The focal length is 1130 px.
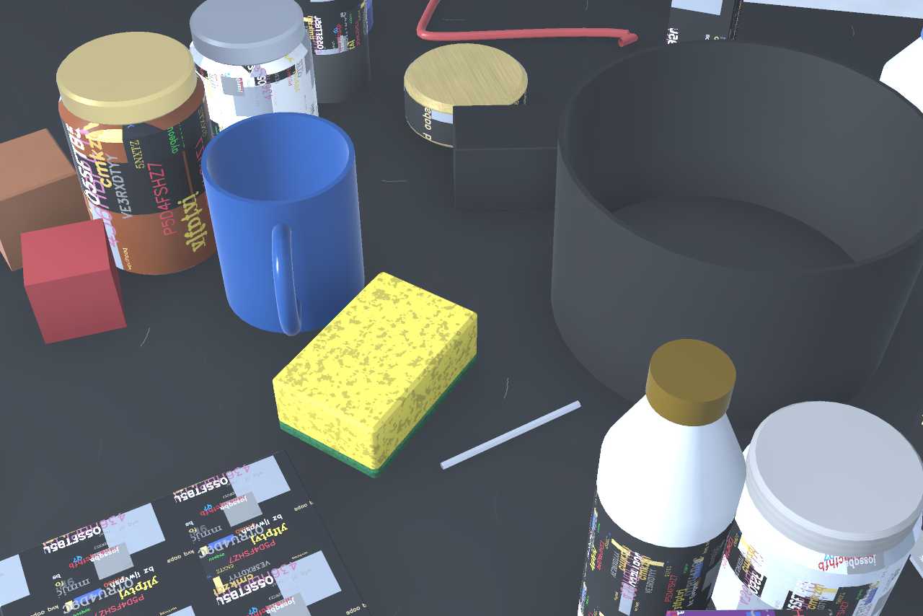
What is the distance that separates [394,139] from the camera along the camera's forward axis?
780 millimetres

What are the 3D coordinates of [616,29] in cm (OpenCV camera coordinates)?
(11.9, -21.4, 87.1)

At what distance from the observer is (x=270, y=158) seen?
656 millimetres

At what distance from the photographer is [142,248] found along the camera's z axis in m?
0.659

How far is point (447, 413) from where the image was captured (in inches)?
23.82

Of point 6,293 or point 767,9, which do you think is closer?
point 6,293

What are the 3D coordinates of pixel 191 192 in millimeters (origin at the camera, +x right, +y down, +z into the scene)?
(-154, -66, 646)

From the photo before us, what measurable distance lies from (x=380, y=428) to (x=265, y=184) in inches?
7.50

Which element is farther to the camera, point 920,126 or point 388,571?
point 920,126

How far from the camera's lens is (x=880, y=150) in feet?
2.098

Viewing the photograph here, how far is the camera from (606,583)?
463 millimetres

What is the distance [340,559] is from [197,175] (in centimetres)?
24.9

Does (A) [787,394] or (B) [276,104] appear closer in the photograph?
(A) [787,394]

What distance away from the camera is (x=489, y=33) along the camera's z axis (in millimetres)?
867

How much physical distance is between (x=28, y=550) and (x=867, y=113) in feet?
1.624

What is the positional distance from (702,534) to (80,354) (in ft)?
1.229

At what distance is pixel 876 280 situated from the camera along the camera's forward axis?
0.533m
